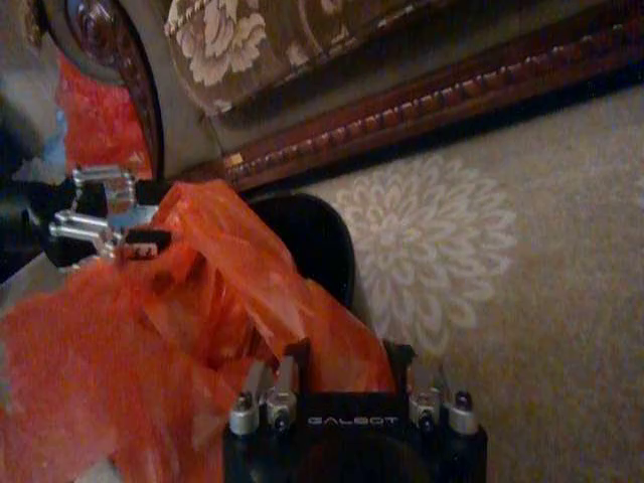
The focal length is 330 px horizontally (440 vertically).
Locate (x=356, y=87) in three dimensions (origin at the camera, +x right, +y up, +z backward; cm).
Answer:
(6.7, 25.3, -68.6)

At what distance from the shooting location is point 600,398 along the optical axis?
0.363 metres

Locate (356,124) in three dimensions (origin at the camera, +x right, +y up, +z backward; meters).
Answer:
(0.070, 0.203, -0.717)

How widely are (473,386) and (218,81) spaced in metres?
0.598

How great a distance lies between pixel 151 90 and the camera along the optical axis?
2.547 ft

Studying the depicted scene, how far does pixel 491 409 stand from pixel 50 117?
93.92 inches

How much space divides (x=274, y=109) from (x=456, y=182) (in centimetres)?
41.8

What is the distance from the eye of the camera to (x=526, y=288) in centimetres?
47.8

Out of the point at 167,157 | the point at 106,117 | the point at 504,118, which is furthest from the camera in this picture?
the point at 106,117

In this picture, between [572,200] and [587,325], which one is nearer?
[587,325]

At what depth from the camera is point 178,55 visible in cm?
65.1

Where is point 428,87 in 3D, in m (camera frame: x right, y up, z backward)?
(0.205, 0.240, -0.649)

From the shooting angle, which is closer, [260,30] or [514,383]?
[514,383]

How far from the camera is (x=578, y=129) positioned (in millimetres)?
626

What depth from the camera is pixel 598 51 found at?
54.9 cm

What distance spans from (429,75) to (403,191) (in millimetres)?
187

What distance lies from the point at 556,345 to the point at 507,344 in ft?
0.183

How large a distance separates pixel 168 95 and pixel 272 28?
0.343 m

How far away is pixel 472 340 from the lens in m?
0.464

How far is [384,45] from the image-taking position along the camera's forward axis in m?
0.630

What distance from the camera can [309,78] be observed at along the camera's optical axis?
2.279 ft

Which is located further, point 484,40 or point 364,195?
point 364,195

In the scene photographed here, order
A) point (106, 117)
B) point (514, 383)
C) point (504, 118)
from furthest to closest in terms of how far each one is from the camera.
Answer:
point (106, 117) > point (504, 118) > point (514, 383)
